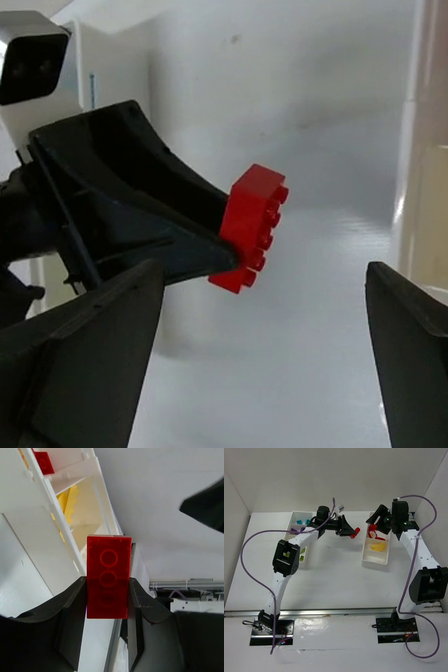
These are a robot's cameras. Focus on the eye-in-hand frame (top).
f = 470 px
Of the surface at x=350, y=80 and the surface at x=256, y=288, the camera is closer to the surface at x=350, y=80.
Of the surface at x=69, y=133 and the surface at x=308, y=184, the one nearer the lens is the surface at x=69, y=133.
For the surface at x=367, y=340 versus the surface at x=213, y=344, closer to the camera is the surface at x=367, y=340.
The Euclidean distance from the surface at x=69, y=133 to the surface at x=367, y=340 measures twenty-eight centimetres.
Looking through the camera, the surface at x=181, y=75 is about fifty-one centimetres away.
